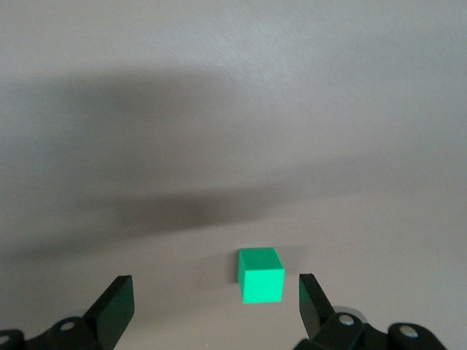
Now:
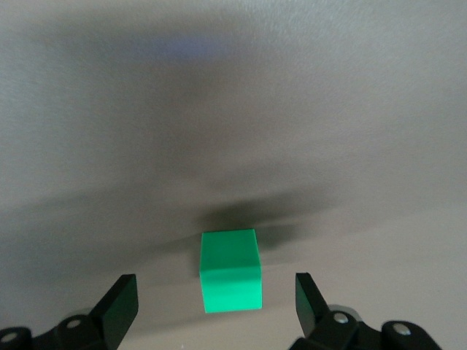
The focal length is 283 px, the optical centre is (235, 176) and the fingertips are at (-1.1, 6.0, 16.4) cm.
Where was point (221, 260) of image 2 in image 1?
[256, 264]
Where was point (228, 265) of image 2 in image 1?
[261, 267]
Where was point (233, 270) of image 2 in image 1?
[265, 270]
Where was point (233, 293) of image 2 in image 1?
[264, 287]
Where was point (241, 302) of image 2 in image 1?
[268, 294]
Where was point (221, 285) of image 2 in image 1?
[256, 281]
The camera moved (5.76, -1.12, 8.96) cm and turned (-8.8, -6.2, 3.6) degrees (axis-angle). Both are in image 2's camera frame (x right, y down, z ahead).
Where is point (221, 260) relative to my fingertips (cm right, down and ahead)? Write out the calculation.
In image 1: (256, 264)
Lens distortion: small
Corrected for the turn = (256, 264) rotated by (8.8, 6.2, -3.6) degrees = (290, 217)
Shift in x = 290 - 221 = 69 px
Pixels from centre = 290 - 235 = 55 px
Depth = (focal length × move right - pixels from centre × move ahead) / shift = (283 × 5.76 - 55 × 8.96) / 69 = (1630.08 - 492.8) / 69 = 1137.28 / 69 = 16.5 cm
Right of the camera = (x - centre x) × depth / focal length = (221 - 235) × 16.5 / 283 = -0.8 cm
Down from the camera = (y - centre y) × depth / focal length = (260 - 176) × 16.5 / 283 = 4.9 cm
From the fingertips = (right, down, depth) - fingertips = (-0.8, 4.9, 16.5) - (-1.1, 6.0, 16.4) = (0.3, -1.1, 0.1) cm
Would closing now pinch that exact spot? maybe
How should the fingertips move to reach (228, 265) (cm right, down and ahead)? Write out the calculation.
In image 1: (261, 267)
Lens distortion: small
Corrected for the turn = (261, 267) rotated by (8.8, 6.2, -3.6) degrees = (295, 219)
Shift in x = 295 - 228 = 67 px
Pixels from centre = 295 - 235 = 60 px
Depth = (focal length × move right - pixels from centre × move ahead) / shift = (283 × 5.76 - 60 × 8.96) / 67 = (1630.08 - 537.6) / 67 = 1092.48 / 67 = 16.3 cm
Right of the camera = (x - centre x) × depth / focal length = (228 - 235) × 16.3 / 283 = -0.4 cm
Down from the camera = (y - centre y) × depth / focal length = (265 - 176) × 16.3 / 283 = 5.1 cm
From the fingertips = (right, down, depth) - fingertips = (-0.4, 5.1, 16.3) - (-1.1, 6.0, 16.4) = (0.7, -0.9, -0.1) cm
Would closing now pinch that exact spot? yes
